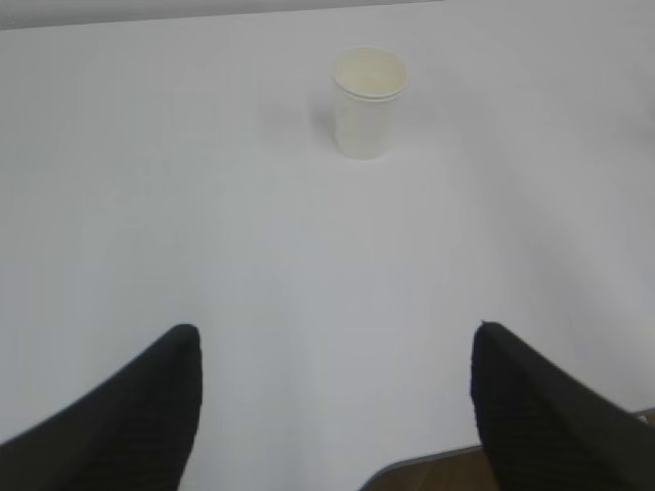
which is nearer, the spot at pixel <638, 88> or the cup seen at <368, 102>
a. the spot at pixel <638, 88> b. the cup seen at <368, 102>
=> b.
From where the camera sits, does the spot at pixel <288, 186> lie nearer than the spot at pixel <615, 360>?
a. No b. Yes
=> a.
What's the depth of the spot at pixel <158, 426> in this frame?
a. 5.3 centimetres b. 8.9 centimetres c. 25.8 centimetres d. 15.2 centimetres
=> b.
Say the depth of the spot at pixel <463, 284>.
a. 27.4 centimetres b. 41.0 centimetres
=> b.
